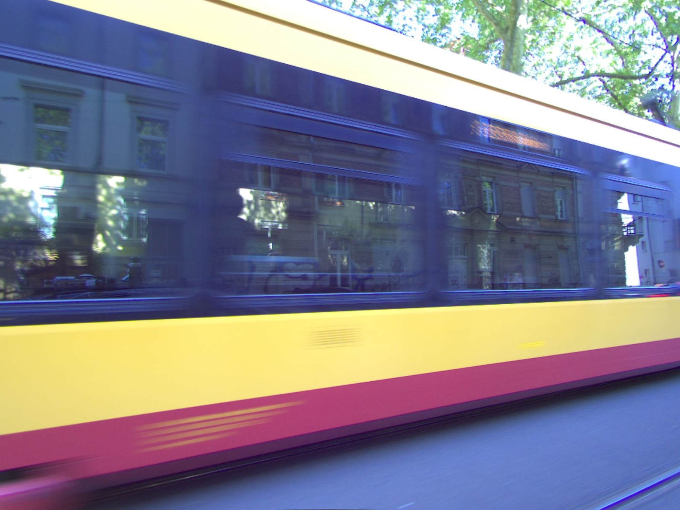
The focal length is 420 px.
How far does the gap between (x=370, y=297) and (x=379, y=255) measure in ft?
1.24

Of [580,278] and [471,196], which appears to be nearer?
[471,196]

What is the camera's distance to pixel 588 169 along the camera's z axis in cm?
455

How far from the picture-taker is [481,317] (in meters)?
3.63

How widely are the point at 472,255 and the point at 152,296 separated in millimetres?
2494

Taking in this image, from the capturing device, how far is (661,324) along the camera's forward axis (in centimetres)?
525

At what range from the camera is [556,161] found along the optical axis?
14.1 feet

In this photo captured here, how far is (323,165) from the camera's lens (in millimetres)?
2933

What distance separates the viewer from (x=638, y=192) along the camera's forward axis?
509 cm

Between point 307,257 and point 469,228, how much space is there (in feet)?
5.32

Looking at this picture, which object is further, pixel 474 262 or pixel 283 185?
pixel 474 262

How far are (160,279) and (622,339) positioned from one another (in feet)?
16.2

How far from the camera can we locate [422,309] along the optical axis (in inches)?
129

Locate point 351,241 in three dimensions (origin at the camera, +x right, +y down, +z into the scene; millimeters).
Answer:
(136, -159, 5068)

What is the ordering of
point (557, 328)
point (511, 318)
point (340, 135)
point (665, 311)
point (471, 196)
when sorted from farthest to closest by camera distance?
point (665, 311) → point (557, 328) → point (511, 318) → point (471, 196) → point (340, 135)

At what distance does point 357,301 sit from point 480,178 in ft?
5.29

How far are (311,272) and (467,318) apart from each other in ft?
4.99

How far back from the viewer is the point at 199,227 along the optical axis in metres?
4.96

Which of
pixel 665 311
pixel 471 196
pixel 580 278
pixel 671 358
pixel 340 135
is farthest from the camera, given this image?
pixel 671 358

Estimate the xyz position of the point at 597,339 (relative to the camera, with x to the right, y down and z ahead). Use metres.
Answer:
(2.77, 0.88, 4.57)

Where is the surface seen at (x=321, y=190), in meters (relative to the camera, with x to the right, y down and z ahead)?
(-0.13, -0.44, 2.96)

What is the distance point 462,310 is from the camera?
3516 mm

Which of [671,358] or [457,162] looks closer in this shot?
[457,162]
